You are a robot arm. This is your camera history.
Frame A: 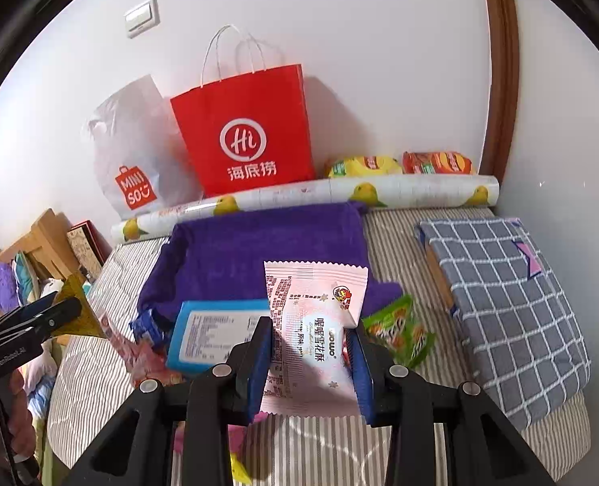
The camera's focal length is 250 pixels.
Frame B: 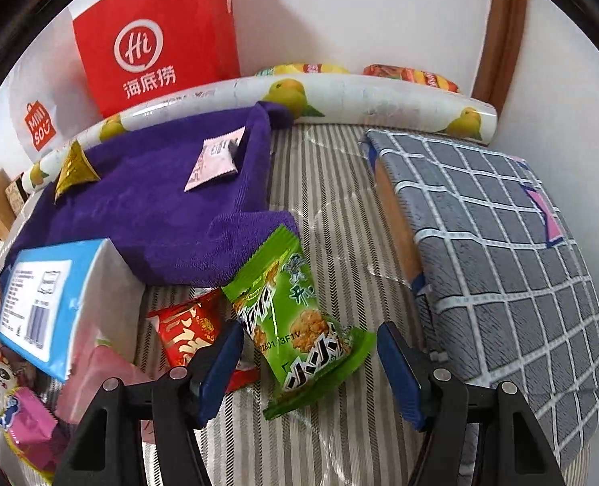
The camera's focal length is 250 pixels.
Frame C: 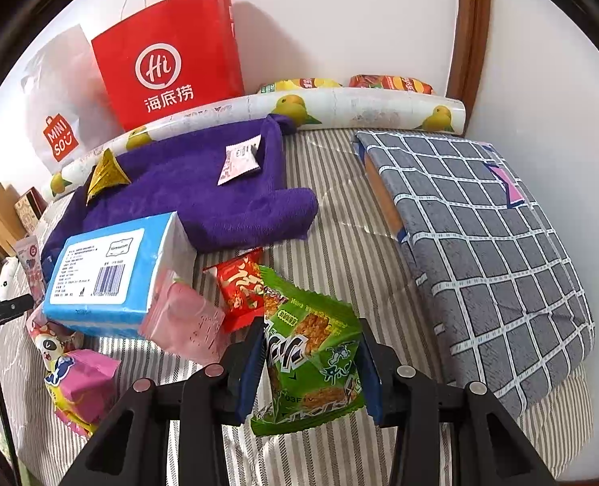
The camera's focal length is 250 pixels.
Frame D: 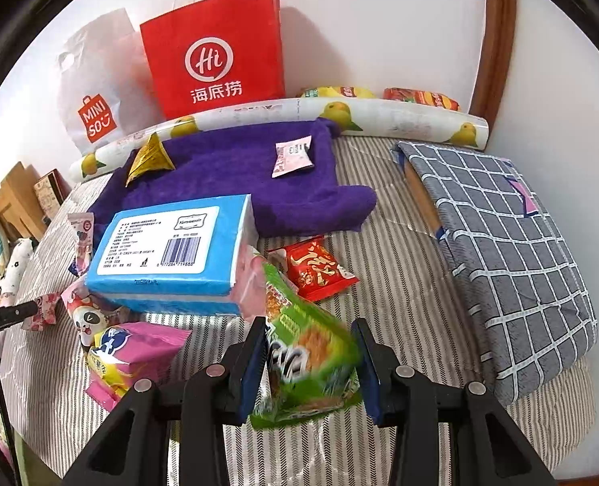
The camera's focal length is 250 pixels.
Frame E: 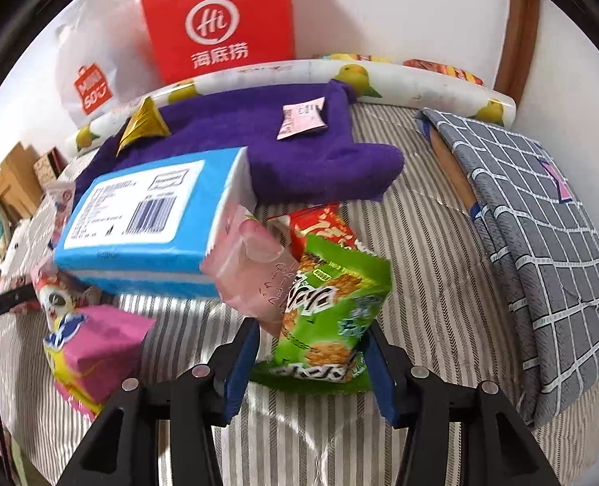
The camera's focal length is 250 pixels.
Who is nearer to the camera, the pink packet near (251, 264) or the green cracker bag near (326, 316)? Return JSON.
{"value": "green cracker bag"}
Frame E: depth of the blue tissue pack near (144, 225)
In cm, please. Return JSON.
{"value_cm": 11.8}
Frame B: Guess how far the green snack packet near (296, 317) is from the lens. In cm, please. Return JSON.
{"value_cm": 9.8}
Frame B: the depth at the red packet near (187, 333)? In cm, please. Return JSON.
{"value_cm": 11.6}
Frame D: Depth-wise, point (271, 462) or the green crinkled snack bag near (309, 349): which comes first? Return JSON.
{"value": "green crinkled snack bag near (309, 349)"}
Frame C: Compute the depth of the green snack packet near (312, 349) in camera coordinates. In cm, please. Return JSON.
{"value_cm": 9.3}
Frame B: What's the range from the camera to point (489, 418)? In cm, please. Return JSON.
{"value_cm": 4.3}
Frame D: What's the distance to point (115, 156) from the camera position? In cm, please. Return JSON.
{"value_cm": 36.0}
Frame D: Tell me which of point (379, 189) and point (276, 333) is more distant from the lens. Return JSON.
{"value": "point (379, 189)"}
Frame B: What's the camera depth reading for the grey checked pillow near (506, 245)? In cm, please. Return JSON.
{"value_cm": 13.8}
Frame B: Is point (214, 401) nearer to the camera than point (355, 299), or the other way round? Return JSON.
{"value": "point (214, 401)"}
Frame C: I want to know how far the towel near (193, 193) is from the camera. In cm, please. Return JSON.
{"value_cm": 27.8}
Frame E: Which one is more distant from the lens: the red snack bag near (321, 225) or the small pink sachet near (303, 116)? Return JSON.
{"value": "small pink sachet"}
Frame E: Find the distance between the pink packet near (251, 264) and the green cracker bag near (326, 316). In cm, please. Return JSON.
{"value_cm": 4.6}
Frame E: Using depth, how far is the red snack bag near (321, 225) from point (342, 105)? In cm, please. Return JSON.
{"value_cm": 17.8}
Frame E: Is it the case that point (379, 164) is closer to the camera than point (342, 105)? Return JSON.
{"value": true}
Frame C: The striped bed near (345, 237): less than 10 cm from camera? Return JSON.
{"value": false}
